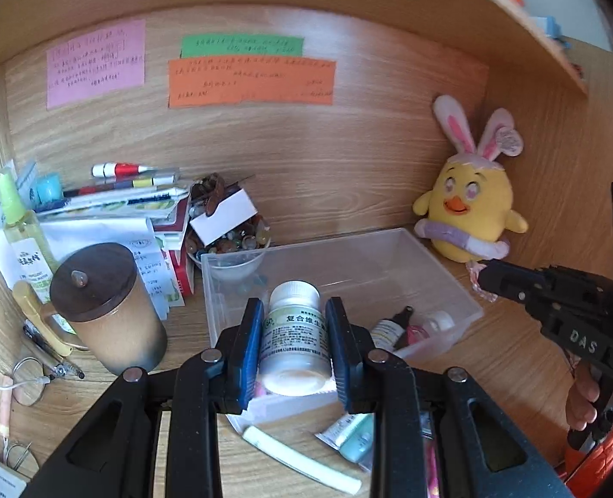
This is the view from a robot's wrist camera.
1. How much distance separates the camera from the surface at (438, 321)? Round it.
26 cm
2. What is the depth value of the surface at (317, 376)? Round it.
9 cm
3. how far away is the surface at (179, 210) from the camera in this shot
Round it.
25 cm
